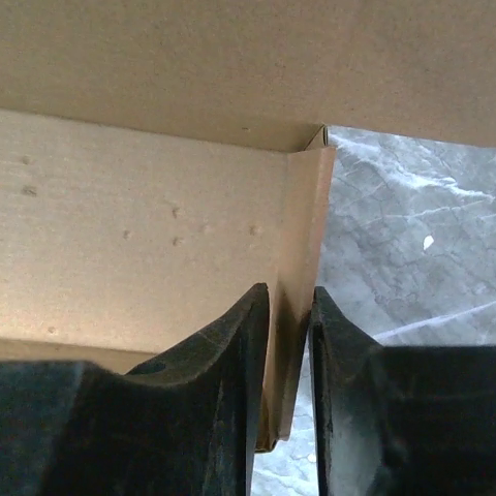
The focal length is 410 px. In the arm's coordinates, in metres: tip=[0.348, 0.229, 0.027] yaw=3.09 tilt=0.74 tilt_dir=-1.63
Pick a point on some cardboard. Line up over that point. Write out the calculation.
Cardboard: at (483, 72)
Going straight down, the gripper lands at: (294, 290)
Gap right in the picture ≈ 0.034 m
Gap up in the picture ≈ 0.058 m
Picture right, in the arm's axes = (cos(yaw), sin(yaw)) = (cos(3.09), sin(3.09)) = (-0.999, 0.052)
Picture up, in the arm's axes = (-sin(yaw), cos(yaw)) = (-0.052, -0.999)
Move = gap right · picture right + gap up · picture up = 0.034 · (-0.999, 0.052) + 0.058 · (-0.052, -0.999) = (-0.037, -0.056) m
Goal = tip + move = (0.348, 0.229) + (-0.037, -0.056) = (0.311, 0.173) m
Length of the move = √((-0.037)² + (-0.056)²) = 0.067 m
Lined up before the move (within 0.02 m)? 0.067 ≥ 0.02, so no
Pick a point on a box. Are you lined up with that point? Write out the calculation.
Box: at (149, 157)
Going straight down, the gripper lands at: (294, 290)
Gap right in the picture ≈ -0.056 m
Gap up in the picture ≈ 0.049 m
Picture right, in the arm's axes = (cos(yaw), sin(yaw)) = (cos(3.09), sin(3.09)) = (-0.999, 0.052)
Picture up, in the arm's axes = (-sin(yaw), cos(yaw)) = (-0.052, -0.999)
Move = gap right · picture right + gap up · picture up = -0.056 · (-0.999, 0.052) + 0.049 · (-0.052, -0.999) = (0.053, -0.052) m
Goal = tip + move = (0.348, 0.229) + (0.053, -0.052) = (0.401, 0.177) m
Length of the move = √(0.053² + (-0.052)²) = 0.074 m
Lined up (within 0.02 m)? 0.074 ≥ 0.02, so no
